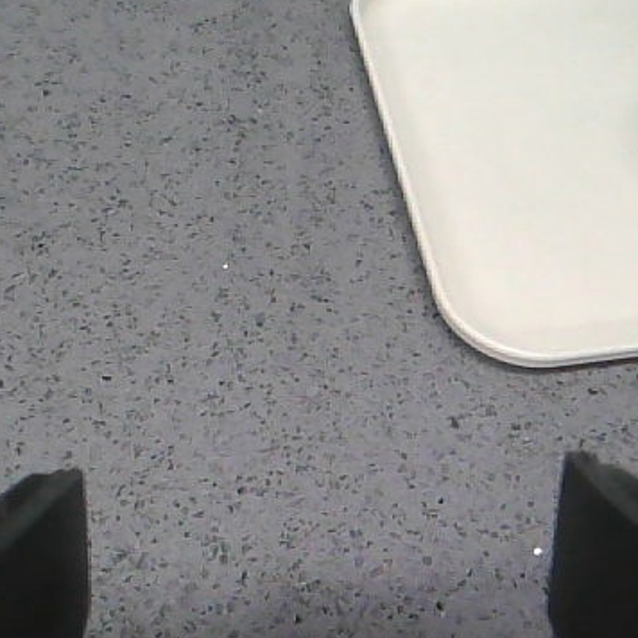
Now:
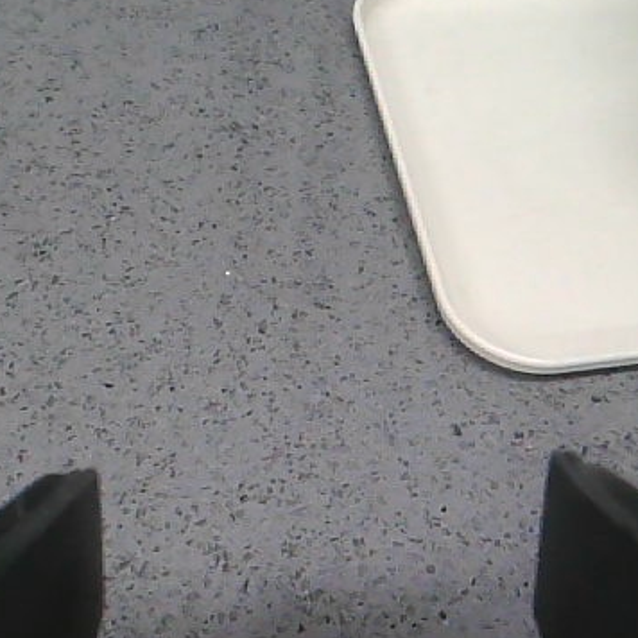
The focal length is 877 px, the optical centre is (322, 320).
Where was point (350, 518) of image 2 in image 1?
[347, 510]
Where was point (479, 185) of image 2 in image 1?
[476, 178]
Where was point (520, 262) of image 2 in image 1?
[517, 255]
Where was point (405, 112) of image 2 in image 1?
[403, 105]
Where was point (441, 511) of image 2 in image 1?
[438, 503]
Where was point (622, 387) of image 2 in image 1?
[619, 380]
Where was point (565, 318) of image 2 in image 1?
[562, 310]
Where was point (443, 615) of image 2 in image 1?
[440, 606]
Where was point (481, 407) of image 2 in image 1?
[478, 399]
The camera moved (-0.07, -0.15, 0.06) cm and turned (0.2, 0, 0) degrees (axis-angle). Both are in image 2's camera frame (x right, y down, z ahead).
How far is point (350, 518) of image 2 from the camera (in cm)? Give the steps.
In image 1: (347, 510)
Lens distortion: small
With the camera's turn undone = (347, 510) rotated by (-0.2, 0, 0) degrees = (347, 513)
Parallax in y = 513 - 518 = -5 px, too small to triangulate
Estimated depth ≈ 26.9 cm
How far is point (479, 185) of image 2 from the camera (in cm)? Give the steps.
In image 1: (476, 178)
Lens distortion: small
With the camera's turn undone = (476, 178) rotated by (-0.2, 0, 0) degrees = (476, 181)
Parallax in y = 181 - 185 = -4 px, too small to triangulate
Estimated depth ≈ 35.0 cm
